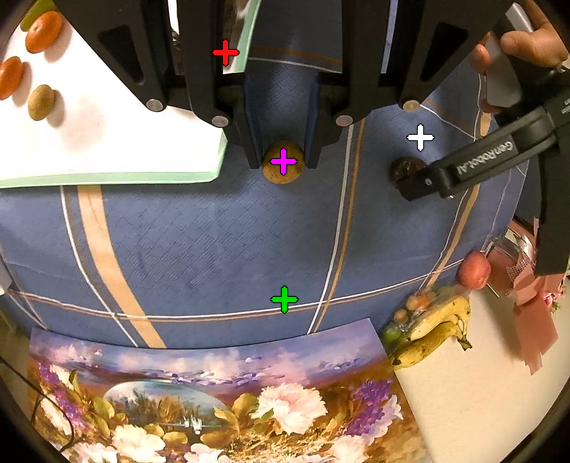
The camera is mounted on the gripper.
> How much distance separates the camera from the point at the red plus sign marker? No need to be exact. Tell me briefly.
I'd say 0.10 m.
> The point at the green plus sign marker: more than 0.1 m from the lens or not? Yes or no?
yes
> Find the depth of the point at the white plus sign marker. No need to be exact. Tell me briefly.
Somewhere near 0.17 m.
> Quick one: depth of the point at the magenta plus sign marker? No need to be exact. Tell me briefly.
It's 0.11 m away.
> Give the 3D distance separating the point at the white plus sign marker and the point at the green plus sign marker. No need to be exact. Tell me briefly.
Estimated: 0.21 m.
